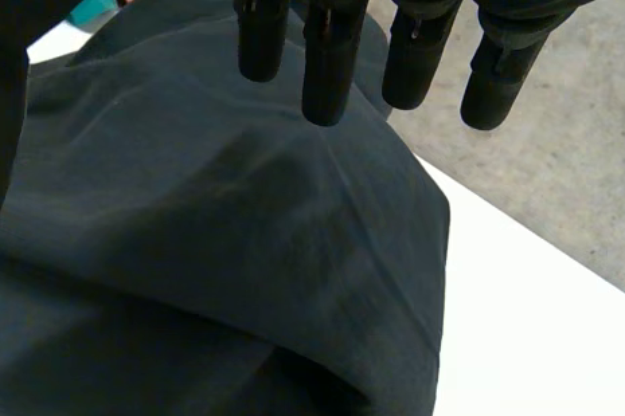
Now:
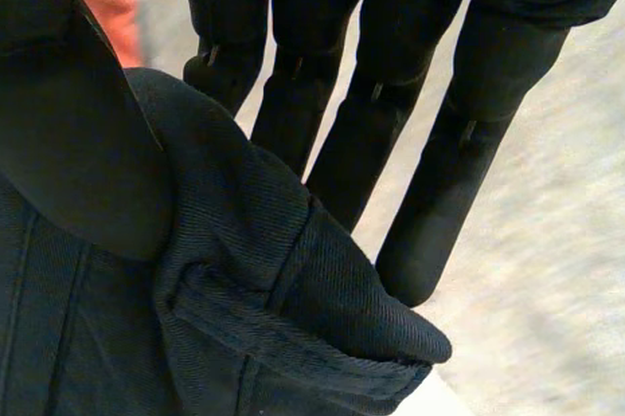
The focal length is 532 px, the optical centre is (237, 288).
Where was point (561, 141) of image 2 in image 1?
out of view
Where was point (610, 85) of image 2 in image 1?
out of view
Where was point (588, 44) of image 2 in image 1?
out of view
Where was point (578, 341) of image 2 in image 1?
out of view
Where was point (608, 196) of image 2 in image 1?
out of view
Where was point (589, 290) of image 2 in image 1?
out of view
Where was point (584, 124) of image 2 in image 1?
out of view
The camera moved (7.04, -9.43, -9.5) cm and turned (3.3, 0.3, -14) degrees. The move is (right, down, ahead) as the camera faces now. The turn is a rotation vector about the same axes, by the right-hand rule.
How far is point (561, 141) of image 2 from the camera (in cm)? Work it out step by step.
Match in image 1: out of view, so can't triangulate
Estimated depth ≈ 61.2 cm
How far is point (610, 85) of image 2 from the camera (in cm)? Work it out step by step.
Match in image 1: out of view, so can't triangulate
Estimated depth ≈ 57.1 cm
